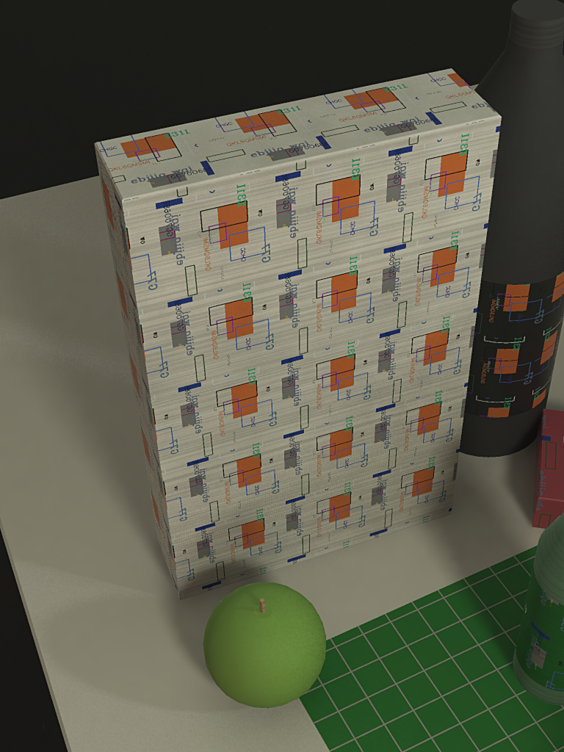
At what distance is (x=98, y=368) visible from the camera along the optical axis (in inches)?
33.72

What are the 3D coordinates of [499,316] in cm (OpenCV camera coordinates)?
(13.7, -3.8, 69.1)

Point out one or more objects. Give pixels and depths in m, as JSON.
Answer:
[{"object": "bottle", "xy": [521, 239], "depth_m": 0.649}]

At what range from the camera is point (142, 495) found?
2.494ft

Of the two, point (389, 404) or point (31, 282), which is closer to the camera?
point (389, 404)

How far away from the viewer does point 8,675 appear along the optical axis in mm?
1350

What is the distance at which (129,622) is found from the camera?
0.68 metres

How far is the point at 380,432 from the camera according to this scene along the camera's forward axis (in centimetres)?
65.8

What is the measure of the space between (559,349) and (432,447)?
0.734 ft

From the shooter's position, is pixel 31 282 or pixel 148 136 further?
pixel 31 282

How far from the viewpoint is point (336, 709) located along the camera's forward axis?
0.64 metres

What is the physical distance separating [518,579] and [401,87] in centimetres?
32.4

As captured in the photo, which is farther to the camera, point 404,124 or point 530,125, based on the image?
point 530,125

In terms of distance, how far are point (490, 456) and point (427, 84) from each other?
0.31 m

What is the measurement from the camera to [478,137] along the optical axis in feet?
1.77

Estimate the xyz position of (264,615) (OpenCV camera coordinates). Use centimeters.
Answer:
(-1.0, 13.2, 60.8)

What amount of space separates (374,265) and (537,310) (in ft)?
0.54

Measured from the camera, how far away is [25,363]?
86.2cm
